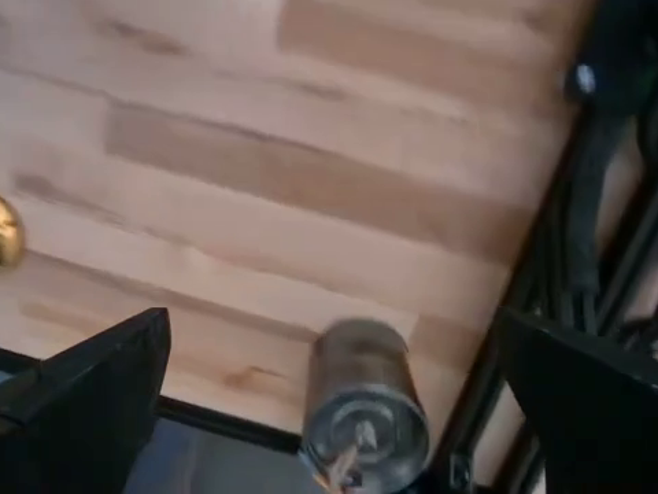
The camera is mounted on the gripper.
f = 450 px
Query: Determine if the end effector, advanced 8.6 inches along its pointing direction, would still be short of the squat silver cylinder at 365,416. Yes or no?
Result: No
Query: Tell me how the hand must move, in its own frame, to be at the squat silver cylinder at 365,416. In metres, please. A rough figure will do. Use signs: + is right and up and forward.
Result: (0.03, -0.13, 0.11)
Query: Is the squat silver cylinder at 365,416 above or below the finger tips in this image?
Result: Below
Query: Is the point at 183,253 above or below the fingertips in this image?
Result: Above
